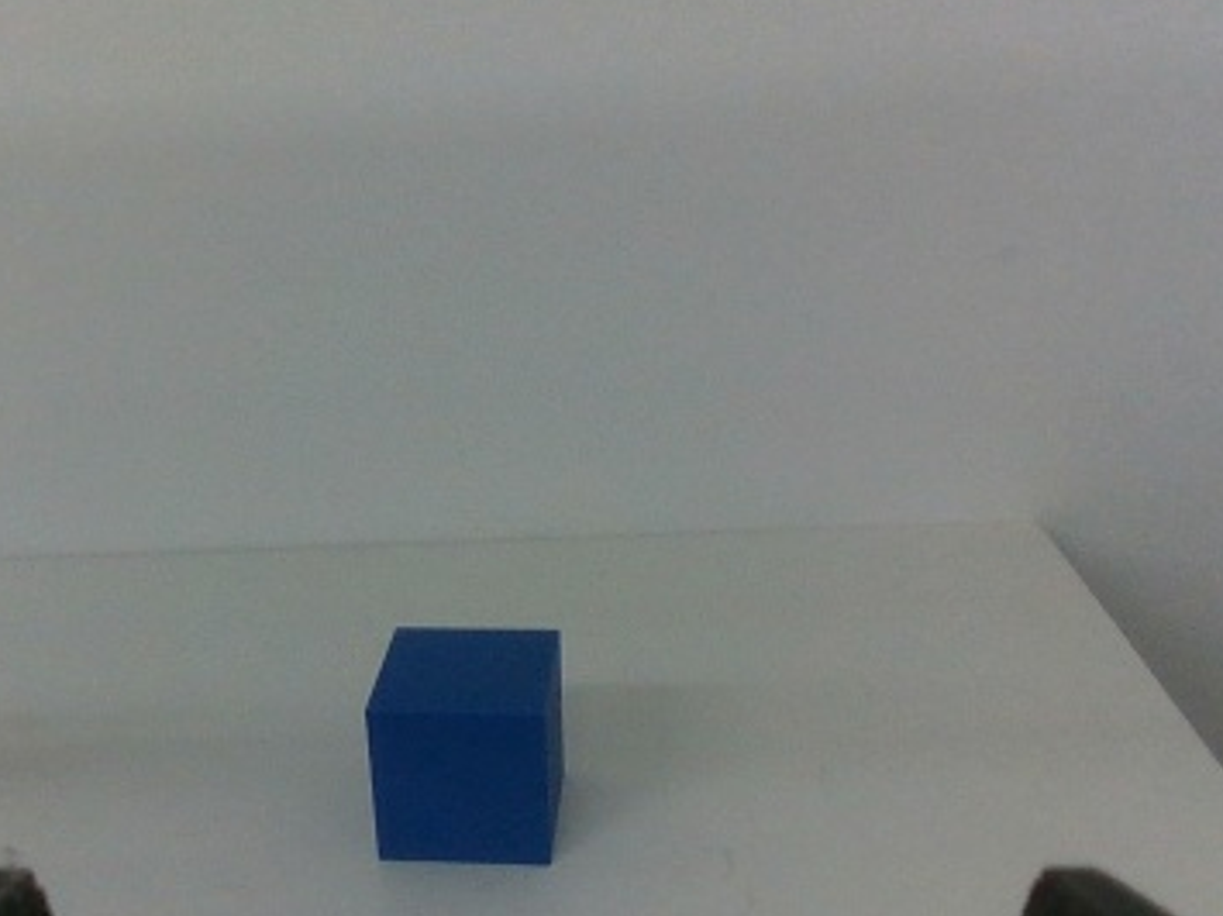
How wide does the blue cube measure, in millimetres? Digits only.

52

Depth estimate for the blue cube, please. Give it in millimetres. Digits only.

424

